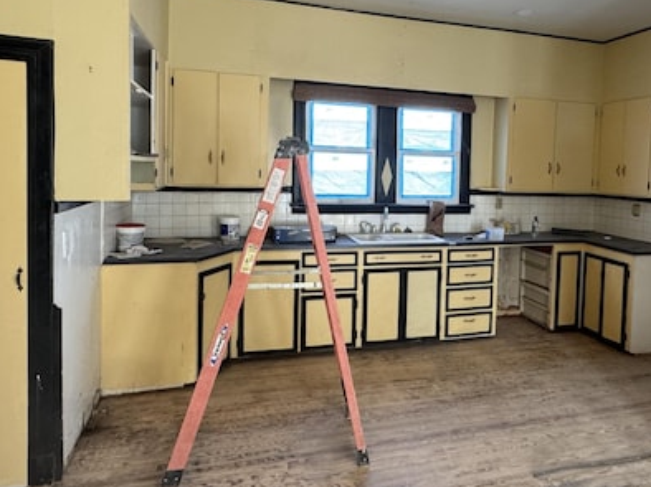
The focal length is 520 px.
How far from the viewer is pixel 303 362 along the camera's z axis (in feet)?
13.2

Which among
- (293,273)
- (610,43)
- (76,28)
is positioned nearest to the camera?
(76,28)

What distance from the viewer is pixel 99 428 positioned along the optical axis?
3151mm

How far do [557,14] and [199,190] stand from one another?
3174 mm

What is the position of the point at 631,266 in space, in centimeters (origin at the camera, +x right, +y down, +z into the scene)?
(249, 19, 394)

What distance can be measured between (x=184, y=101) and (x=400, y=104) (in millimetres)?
1739

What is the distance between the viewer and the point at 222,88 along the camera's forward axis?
3.99 meters

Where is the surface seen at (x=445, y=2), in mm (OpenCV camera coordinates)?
(910, -1841, 3732)

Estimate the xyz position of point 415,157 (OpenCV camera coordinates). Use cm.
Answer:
(84, -80, 471)

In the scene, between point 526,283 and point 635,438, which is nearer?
point 635,438

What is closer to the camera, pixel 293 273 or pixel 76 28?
pixel 76 28

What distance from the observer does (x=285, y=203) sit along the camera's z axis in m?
4.48

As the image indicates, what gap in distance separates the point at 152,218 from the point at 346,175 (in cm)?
158

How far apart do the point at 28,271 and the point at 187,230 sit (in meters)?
1.93

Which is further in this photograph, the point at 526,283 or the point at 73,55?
the point at 526,283

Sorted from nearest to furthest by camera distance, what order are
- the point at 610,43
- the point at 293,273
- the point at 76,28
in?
1. the point at 76,28
2. the point at 293,273
3. the point at 610,43

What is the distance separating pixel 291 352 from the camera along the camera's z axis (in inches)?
162

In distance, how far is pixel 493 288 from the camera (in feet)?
14.3

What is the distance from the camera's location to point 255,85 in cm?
404

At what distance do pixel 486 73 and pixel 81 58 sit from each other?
3.26m

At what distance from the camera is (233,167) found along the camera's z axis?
4109mm

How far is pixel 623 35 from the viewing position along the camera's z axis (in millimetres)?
4226

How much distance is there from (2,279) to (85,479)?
98cm
